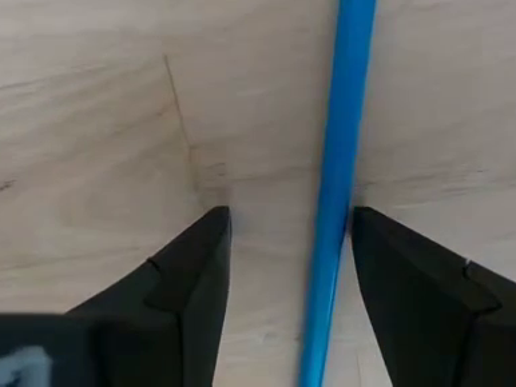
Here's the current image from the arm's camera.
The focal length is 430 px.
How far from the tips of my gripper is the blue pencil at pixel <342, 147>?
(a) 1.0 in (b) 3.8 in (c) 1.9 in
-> (a) 1.0 in
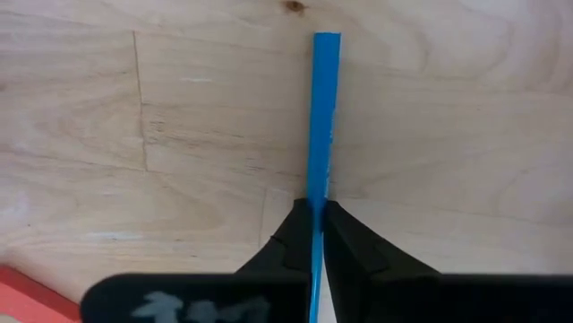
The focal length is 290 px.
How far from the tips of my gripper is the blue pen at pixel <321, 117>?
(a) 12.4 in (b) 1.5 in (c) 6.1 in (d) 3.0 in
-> (b) 1.5 in
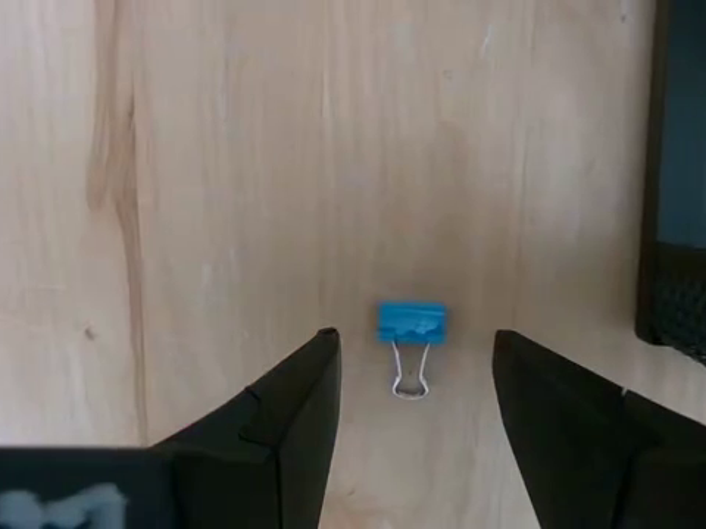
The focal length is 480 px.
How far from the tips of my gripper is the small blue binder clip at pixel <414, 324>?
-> 0.3 in
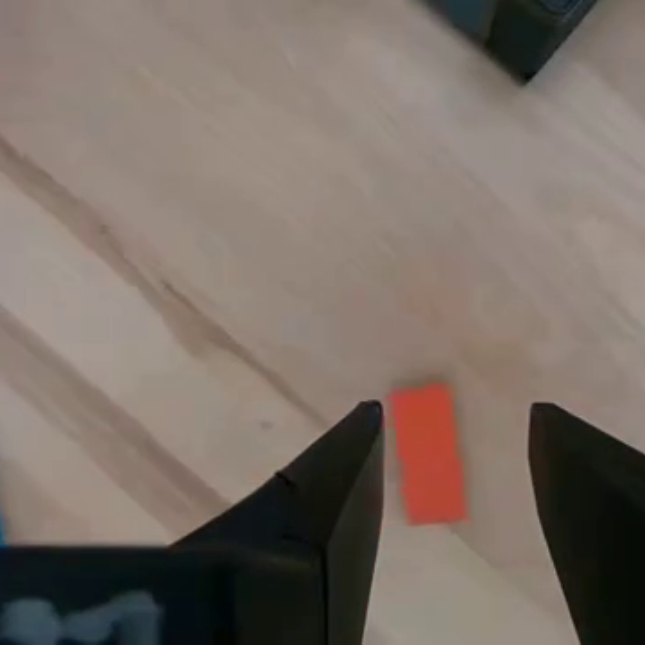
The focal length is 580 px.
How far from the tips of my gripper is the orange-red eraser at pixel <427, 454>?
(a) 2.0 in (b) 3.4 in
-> (b) 3.4 in
